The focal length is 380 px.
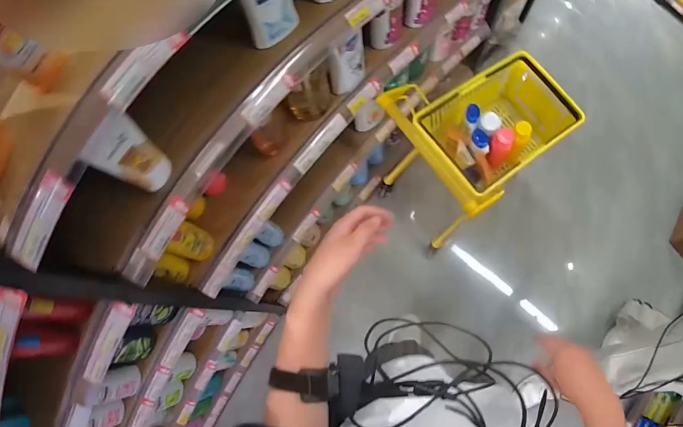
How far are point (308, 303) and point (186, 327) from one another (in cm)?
49.6

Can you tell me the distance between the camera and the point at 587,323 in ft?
4.109

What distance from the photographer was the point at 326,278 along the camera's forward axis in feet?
1.277

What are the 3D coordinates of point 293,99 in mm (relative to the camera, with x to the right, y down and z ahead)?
(-103, -223, 728)

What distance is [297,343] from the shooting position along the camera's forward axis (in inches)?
14.59

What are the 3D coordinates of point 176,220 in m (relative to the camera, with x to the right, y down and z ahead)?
(-0.245, 0.001, 0.526)

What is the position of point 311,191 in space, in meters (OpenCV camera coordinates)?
(-0.082, -0.058, 1.026)

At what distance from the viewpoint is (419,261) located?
1.354 metres

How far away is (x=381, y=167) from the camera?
1.369m

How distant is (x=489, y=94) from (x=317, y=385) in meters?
0.967

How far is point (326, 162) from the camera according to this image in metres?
1.034

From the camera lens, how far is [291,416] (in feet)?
1.120

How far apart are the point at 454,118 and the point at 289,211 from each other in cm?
51.6

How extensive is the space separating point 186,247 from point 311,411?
41.9 centimetres

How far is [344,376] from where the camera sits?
41.6 cm

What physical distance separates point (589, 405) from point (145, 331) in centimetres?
76.8

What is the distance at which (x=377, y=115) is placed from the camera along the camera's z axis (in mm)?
1032
